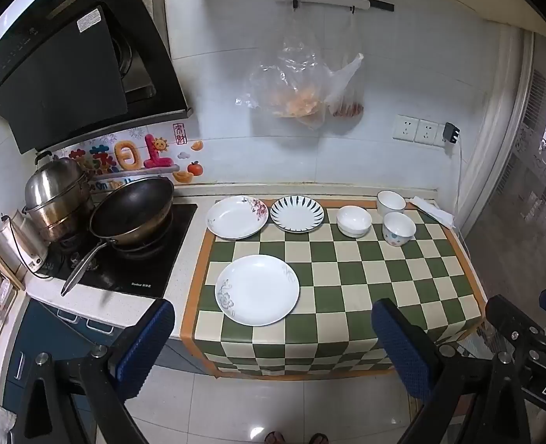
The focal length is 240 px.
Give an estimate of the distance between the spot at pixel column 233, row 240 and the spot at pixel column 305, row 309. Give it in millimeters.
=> 317 mm.
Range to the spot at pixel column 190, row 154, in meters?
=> 0.816 m.
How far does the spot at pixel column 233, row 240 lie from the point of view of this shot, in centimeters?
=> 74.7 cm.
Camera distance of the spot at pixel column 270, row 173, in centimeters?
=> 86.7 cm.
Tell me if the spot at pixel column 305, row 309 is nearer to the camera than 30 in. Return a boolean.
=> True
